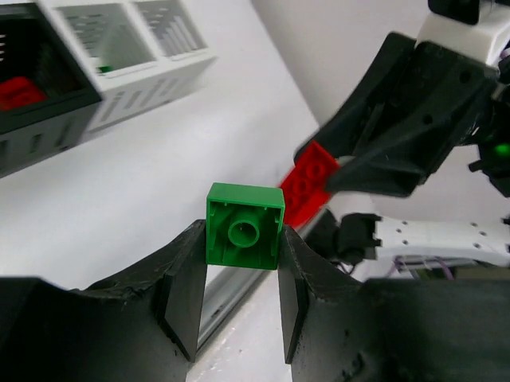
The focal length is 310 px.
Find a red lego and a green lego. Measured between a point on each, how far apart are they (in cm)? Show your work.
Red lego: at (305, 195), depth ≈ 23.2 cm
Green lego: at (245, 214), depth ≈ 13.5 cm
Offset across the image ≈ 4.2 cm
Depth offset = 23.2 - 13.5 = 9.7 cm
Straight-line distance = sqrt(offset across the image^2 + depth offset^2) = sqrt(4.2^2 + 9.7^2) = 10.6 cm
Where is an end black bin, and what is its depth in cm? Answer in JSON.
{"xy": [50, 101], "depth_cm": 27.6}
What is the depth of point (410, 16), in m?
0.621
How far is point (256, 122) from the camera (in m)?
0.652
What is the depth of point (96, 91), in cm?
30.8
